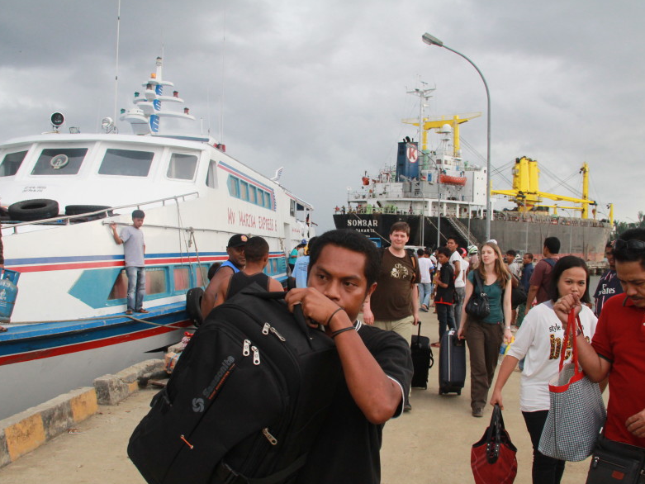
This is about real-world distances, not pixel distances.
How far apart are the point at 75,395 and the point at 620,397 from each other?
490 centimetres

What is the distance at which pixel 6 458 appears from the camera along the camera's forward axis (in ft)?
14.4

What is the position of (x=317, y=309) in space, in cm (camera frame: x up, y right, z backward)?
(-18, -1, -148)

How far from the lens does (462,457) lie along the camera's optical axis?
16.2 ft

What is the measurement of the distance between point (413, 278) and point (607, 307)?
3302mm

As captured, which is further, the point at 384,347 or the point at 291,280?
the point at 291,280

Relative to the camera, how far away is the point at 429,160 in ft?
152

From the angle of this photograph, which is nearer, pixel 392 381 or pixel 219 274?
pixel 392 381

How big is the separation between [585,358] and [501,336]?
369cm

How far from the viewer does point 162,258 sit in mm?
8832

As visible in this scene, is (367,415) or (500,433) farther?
(500,433)

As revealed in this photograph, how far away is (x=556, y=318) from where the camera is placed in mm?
3777

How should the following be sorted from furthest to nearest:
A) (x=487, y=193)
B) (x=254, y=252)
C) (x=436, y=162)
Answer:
(x=436, y=162), (x=487, y=193), (x=254, y=252)

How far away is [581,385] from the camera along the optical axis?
109 inches

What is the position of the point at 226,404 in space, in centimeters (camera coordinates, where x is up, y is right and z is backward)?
(-38, -23, -133)

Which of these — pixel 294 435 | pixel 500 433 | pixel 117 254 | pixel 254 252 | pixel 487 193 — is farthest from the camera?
pixel 487 193

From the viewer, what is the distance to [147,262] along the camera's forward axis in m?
8.49

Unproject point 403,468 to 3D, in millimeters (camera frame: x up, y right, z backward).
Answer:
(-1878, 670, -4669)

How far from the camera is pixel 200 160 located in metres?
10.1

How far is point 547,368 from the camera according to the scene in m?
3.75

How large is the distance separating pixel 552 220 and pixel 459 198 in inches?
467

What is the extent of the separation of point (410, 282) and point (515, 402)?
6.55 feet

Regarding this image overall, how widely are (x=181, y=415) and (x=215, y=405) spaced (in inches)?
3.9
